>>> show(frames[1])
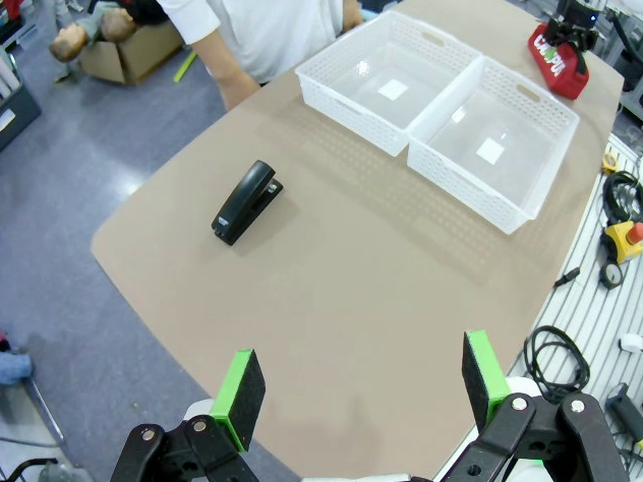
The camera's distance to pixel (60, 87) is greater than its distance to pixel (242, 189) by 162 centimeters.
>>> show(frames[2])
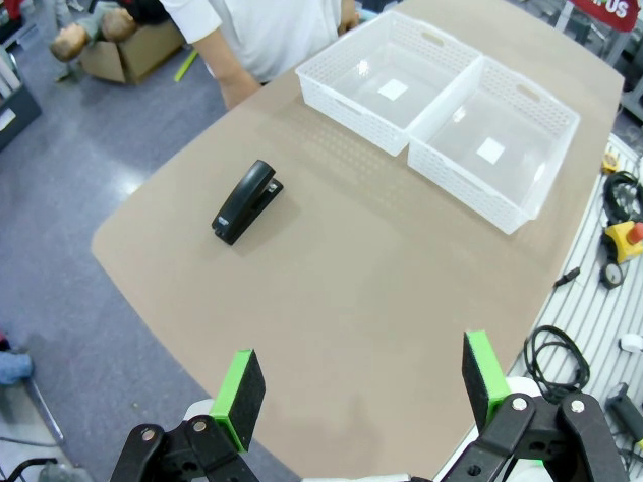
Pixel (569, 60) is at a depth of 72 centimeters.
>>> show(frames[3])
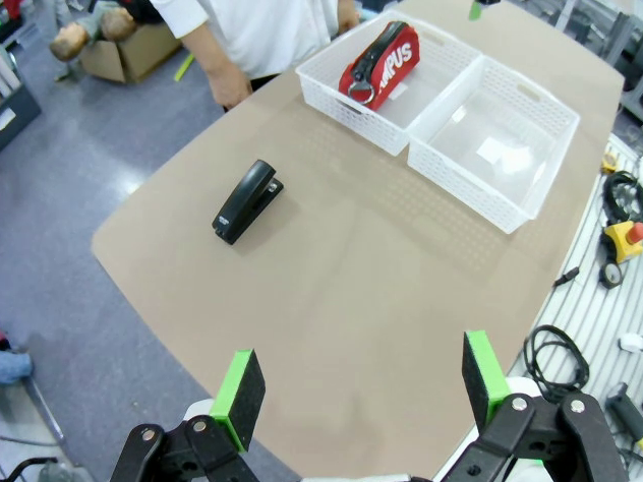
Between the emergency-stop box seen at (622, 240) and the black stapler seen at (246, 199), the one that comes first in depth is the black stapler.
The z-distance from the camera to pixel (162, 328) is 46 centimeters.
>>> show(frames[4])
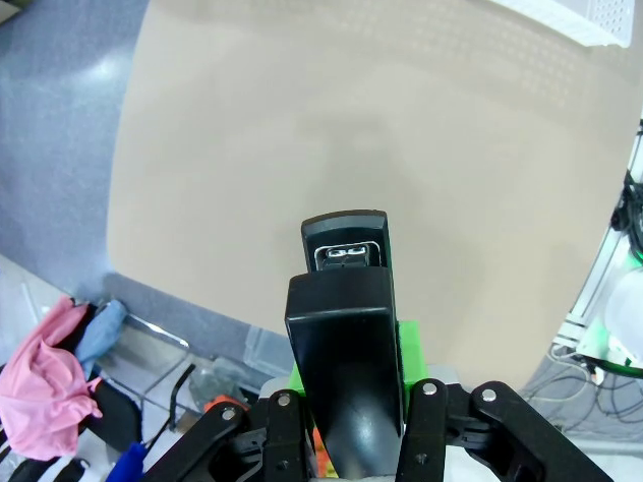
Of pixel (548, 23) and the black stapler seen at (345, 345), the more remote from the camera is pixel (548, 23).
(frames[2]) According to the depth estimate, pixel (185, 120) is 184 centimeters from the camera.
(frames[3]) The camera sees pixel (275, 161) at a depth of 57 centimeters.
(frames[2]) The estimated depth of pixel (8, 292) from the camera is 143 centimeters.
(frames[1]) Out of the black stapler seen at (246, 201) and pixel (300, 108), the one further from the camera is pixel (300, 108).
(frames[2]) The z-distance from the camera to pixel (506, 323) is 45 centimeters.
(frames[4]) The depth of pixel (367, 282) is 9 centimeters.
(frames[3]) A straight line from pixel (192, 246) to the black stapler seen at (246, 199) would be 11 centimeters long.
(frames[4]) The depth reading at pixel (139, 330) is 163 centimeters.
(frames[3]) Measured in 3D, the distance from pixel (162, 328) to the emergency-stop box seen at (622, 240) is 86 centimeters.
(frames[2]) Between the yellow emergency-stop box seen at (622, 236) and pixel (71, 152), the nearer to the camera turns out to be the yellow emergency-stop box seen at (622, 236).
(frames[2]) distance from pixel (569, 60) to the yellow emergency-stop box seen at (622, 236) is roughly 47 centimeters
